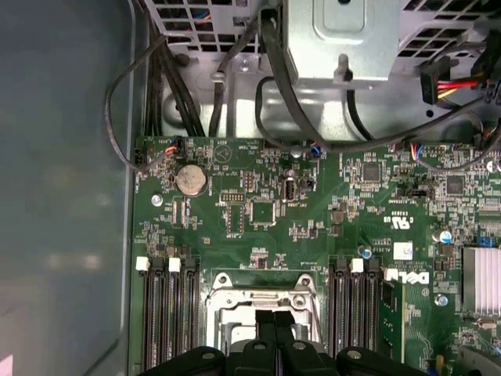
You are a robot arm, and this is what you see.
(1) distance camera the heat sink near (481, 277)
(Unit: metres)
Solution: 0.197 m
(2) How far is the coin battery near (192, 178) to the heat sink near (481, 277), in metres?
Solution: 0.198 m
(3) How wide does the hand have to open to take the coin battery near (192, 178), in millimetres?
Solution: 22 mm
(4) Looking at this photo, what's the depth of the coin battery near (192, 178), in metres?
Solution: 0.206 m
